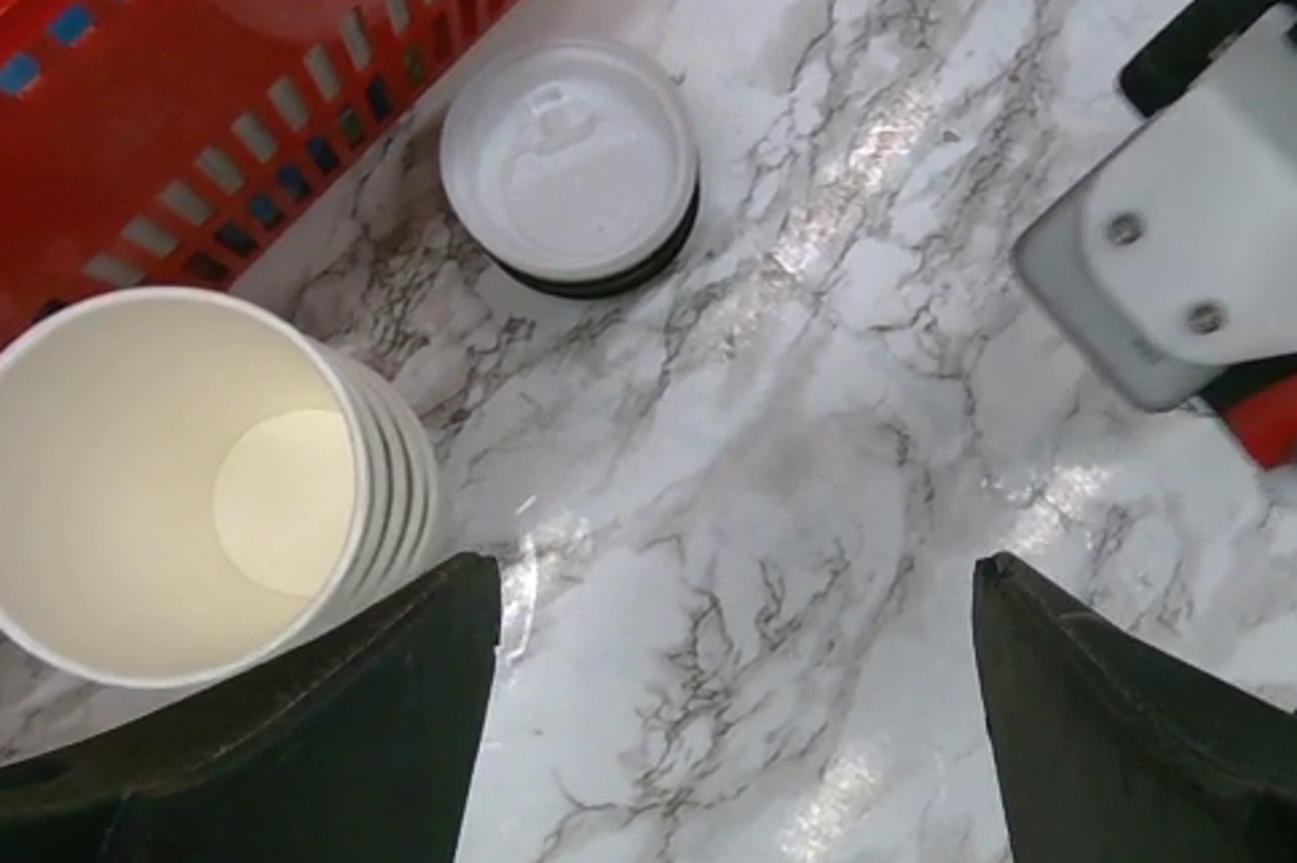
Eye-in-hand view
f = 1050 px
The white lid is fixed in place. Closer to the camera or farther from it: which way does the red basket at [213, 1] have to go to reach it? Farther
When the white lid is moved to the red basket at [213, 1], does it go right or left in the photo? Left
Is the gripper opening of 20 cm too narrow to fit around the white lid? No
